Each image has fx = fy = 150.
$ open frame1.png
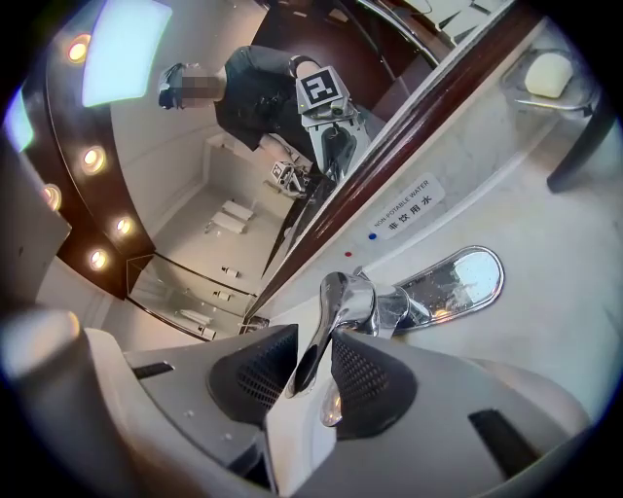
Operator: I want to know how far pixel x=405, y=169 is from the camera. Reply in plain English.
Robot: 11.4 cm.
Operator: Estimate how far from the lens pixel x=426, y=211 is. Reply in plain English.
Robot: Roughly 14.6 cm.
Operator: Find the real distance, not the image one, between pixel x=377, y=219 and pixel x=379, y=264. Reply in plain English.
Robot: Looks like 8.8 cm.
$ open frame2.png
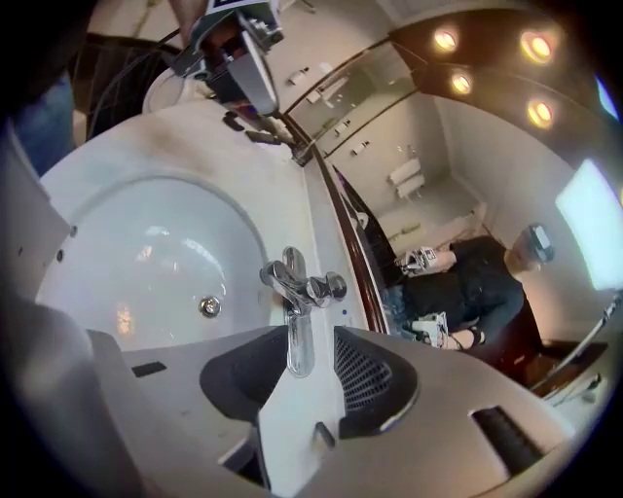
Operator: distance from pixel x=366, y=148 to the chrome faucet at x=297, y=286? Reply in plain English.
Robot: They're about 142.2 cm apart.
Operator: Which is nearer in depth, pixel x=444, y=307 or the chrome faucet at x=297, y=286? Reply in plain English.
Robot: The chrome faucet at x=297, y=286 sits closer.
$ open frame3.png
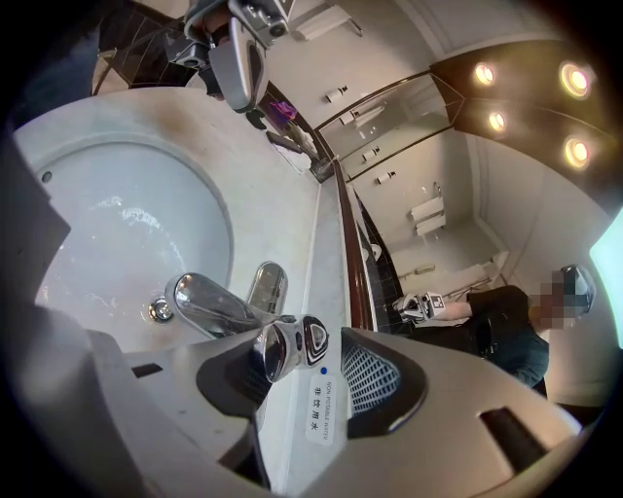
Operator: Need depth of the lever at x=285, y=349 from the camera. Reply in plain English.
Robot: Roughly 9.6 cm.
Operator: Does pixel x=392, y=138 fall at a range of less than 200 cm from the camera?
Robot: yes
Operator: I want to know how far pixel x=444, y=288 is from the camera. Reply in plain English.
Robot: I'd estimate 121.7 cm.
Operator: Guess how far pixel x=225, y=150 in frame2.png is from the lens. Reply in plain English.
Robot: Close to 33.5 cm.
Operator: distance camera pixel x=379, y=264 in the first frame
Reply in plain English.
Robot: Maybe 22.9 cm.
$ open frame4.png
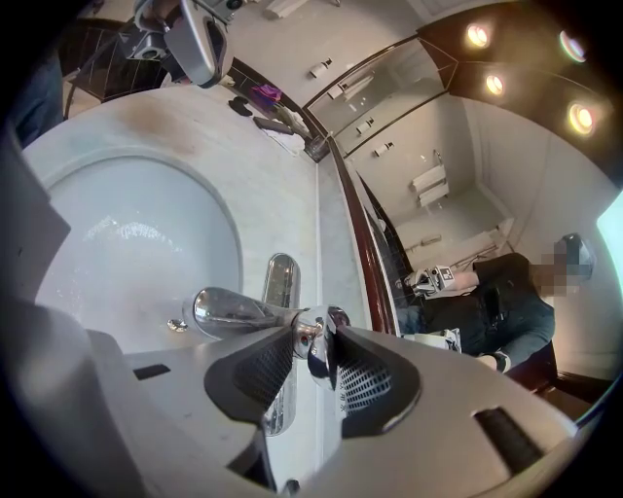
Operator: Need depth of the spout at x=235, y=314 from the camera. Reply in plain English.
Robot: 8.5 cm or so.
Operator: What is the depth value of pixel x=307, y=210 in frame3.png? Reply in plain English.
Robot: Its depth is about 47.6 cm.
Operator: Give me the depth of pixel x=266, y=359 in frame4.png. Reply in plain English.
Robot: The camera is 7.4 cm from pixel x=266, y=359 in frame4.png.
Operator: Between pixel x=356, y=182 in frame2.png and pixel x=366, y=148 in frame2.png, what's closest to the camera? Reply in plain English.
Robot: Pixel x=366, y=148 in frame2.png is nearer the lens.
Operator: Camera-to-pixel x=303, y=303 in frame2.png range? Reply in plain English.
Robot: Approximately 22.9 cm.
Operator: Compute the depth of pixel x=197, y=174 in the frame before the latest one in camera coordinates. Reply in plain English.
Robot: It's roughly 19.8 cm from the lens.
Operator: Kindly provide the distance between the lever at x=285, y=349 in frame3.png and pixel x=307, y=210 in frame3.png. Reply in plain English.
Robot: I get 43.7 cm.
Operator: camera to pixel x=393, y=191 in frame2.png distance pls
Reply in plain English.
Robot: Looks like 145.8 cm.
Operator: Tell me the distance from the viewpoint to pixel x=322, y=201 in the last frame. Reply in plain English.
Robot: Roughly 45.3 cm from the viewpoint.
